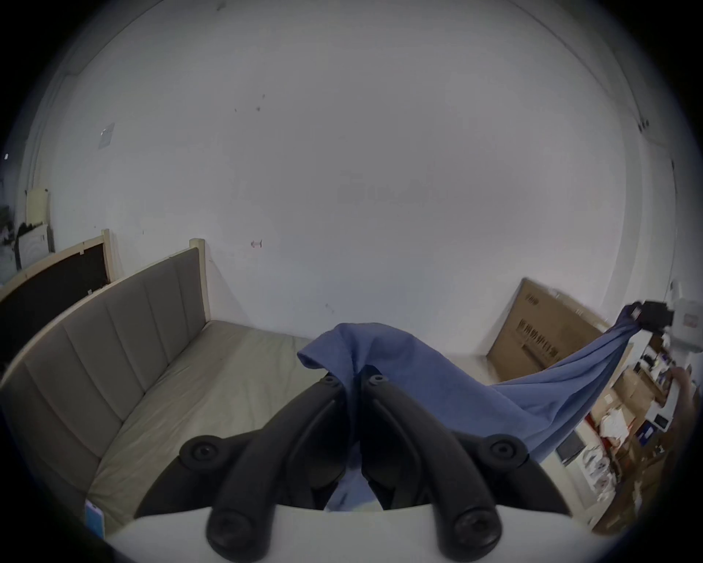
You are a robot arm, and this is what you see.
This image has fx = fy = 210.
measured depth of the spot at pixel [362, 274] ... 81.6 centimetres.
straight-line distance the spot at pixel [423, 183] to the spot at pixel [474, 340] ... 82.4 centimetres.
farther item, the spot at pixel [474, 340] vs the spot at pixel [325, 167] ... The spot at pixel [474, 340].
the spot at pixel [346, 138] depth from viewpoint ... 62.6 centimetres.
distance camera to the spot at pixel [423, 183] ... 68.9 centimetres.
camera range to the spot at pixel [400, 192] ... 70.3 centimetres.
